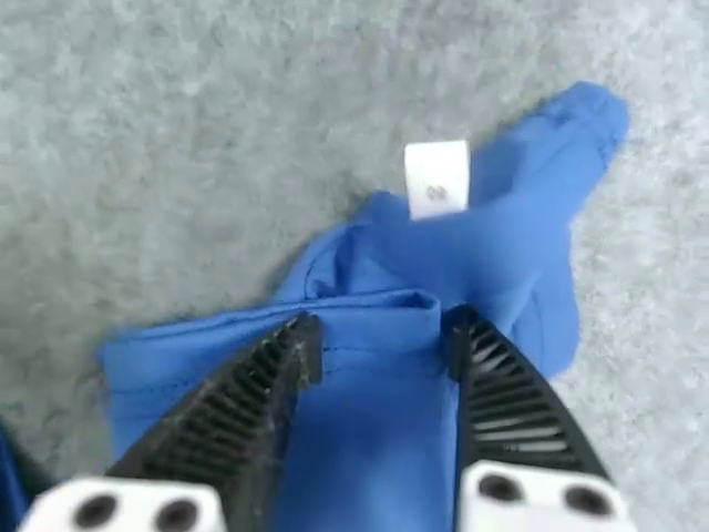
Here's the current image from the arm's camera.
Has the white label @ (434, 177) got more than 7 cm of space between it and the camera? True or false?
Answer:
true
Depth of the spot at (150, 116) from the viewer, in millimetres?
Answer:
Around 121 mm.
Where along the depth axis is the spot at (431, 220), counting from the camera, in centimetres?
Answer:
Looks like 13.2 cm.
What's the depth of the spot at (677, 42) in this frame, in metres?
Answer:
0.137 m.
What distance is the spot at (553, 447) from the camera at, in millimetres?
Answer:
84 mm, roughly.
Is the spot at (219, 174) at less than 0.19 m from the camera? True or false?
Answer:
true
